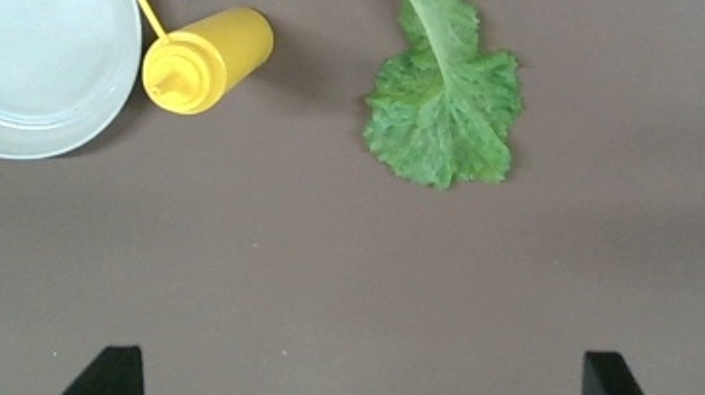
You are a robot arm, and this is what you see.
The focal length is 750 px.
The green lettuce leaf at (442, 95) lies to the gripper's right.
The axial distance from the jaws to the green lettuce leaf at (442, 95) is 38.0 centimeters.
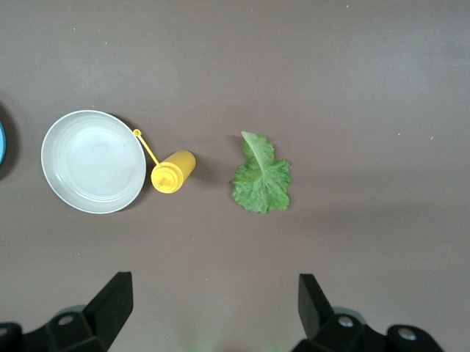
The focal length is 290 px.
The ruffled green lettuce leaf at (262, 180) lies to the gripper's right.
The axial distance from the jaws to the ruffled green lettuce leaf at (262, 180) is 37.8 centimeters.
